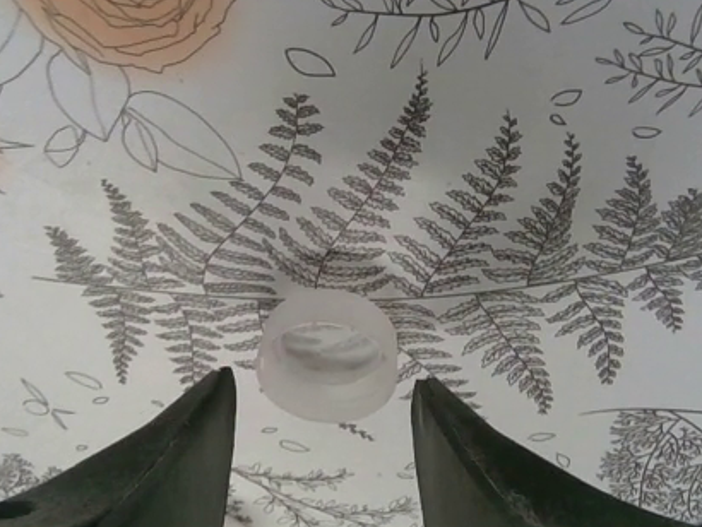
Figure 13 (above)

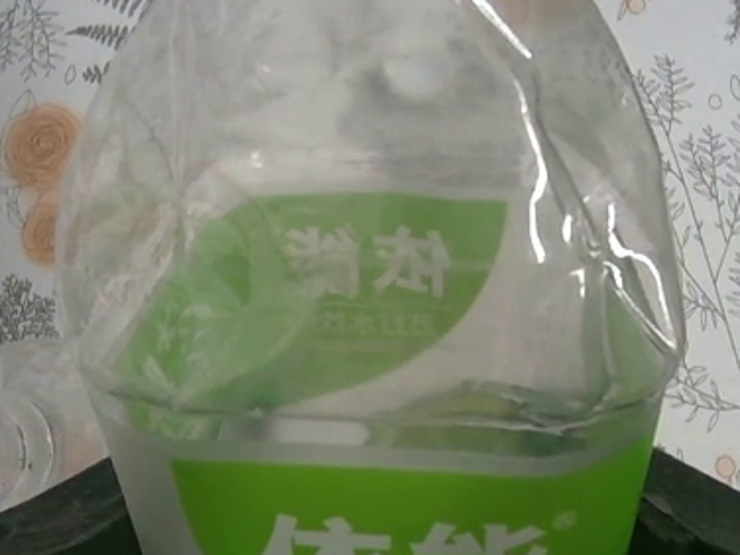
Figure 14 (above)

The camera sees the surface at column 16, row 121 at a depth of 14.3 inches.
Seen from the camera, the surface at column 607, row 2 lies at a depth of 13.5 inches.
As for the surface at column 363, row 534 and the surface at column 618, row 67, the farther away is the surface at column 618, row 67.
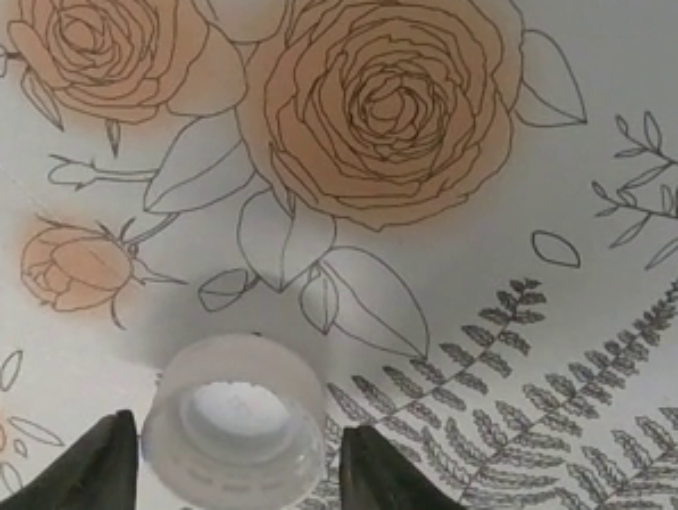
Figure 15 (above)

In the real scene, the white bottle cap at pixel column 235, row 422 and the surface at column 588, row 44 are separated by 3.1 inches, point to point.
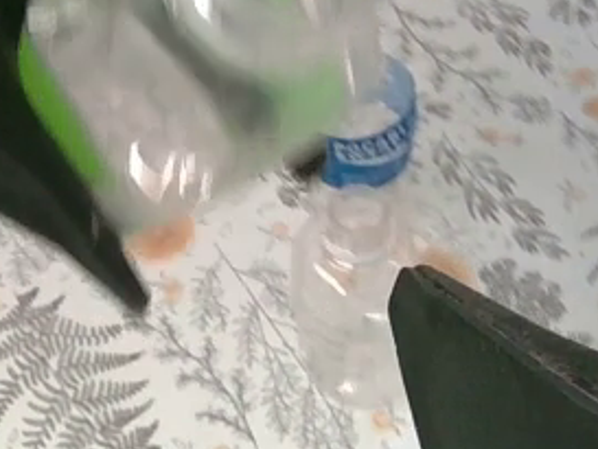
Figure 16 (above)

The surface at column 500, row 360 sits 4.3 inches from the camera.
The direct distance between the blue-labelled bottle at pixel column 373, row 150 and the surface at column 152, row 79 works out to 11.5 inches.
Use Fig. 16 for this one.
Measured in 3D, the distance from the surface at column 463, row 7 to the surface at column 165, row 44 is 19.9 inches.
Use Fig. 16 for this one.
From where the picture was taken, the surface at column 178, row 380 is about 19.9 inches away.
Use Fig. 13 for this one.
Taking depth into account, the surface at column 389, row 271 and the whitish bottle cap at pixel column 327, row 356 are 1.0 inches apart.
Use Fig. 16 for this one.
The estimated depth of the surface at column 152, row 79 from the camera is 6.4 inches.
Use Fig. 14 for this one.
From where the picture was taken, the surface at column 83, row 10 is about 14.4 inches away.
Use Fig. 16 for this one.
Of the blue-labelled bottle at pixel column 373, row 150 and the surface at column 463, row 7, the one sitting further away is the surface at column 463, row 7.
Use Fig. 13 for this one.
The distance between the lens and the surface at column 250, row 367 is 6.7 inches.
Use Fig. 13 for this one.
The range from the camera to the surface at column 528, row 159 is 5.2 inches.
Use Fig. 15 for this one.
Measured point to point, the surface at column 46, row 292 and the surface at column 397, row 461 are 2.7 inches apart.
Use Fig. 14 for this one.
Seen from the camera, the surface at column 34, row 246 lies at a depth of 14.0 inches.
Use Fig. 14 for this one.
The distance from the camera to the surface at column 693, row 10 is 13.3 inches.
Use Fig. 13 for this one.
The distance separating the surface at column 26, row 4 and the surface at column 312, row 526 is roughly 6.5 inches.
